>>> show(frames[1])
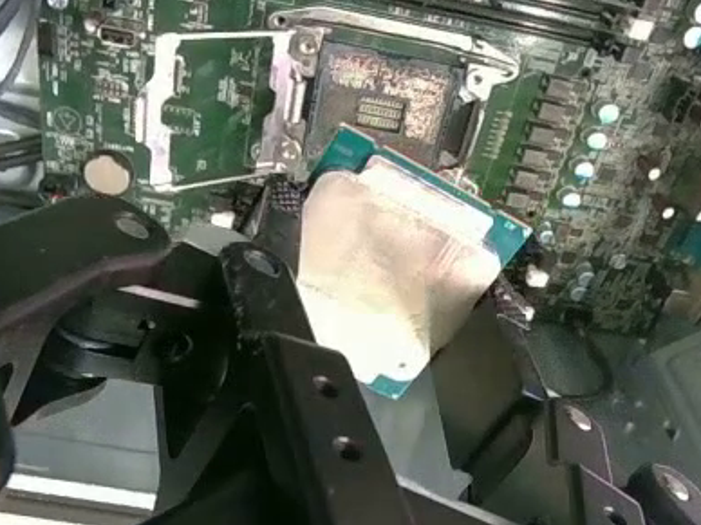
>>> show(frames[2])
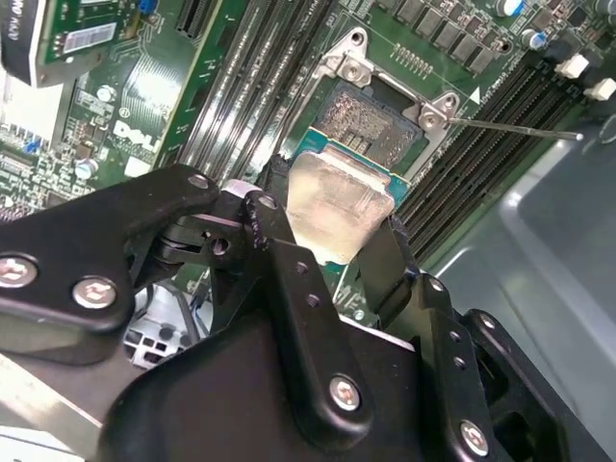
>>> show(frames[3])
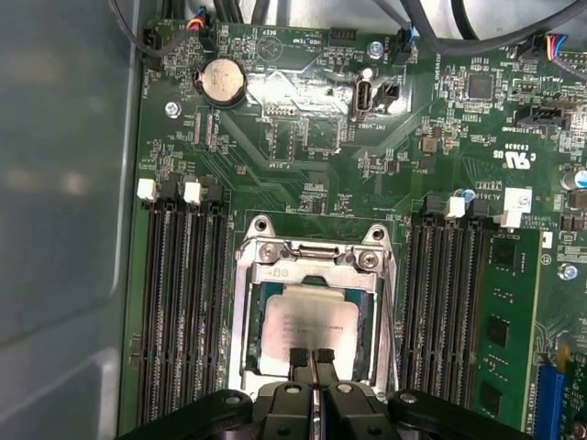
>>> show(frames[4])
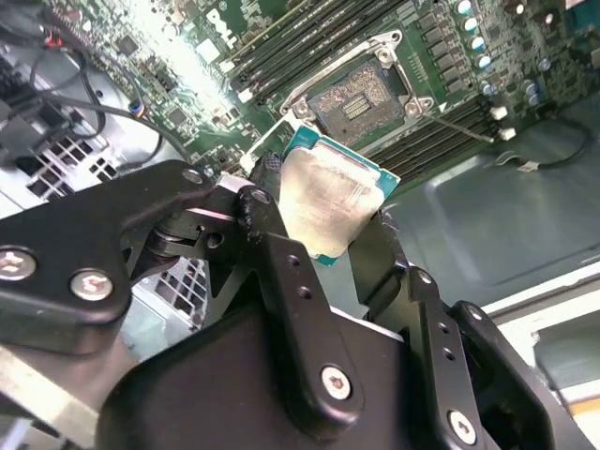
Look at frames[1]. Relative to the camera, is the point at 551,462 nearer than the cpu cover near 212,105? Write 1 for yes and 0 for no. 1
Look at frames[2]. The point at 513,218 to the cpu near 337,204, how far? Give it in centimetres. 12.0
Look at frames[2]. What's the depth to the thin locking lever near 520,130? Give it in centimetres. 14.5
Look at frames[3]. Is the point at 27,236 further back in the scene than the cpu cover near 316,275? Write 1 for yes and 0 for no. 0
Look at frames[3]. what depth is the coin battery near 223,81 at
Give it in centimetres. 16.8
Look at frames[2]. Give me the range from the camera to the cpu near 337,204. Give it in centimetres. 14.5
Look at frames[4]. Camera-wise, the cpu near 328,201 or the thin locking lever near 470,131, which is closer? cpu
